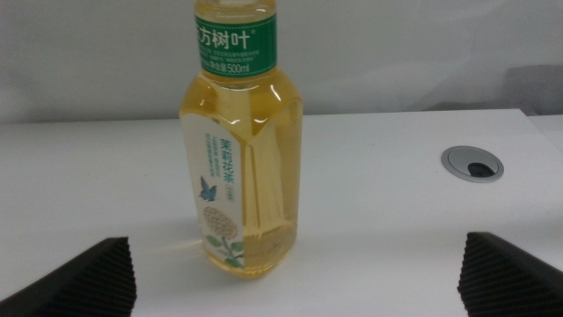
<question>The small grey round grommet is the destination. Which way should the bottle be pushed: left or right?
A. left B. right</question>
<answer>B. right</answer>
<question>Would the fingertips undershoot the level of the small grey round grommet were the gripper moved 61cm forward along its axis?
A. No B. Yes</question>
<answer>A. No</answer>
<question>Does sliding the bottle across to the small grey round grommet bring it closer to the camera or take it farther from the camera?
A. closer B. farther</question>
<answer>B. farther</answer>
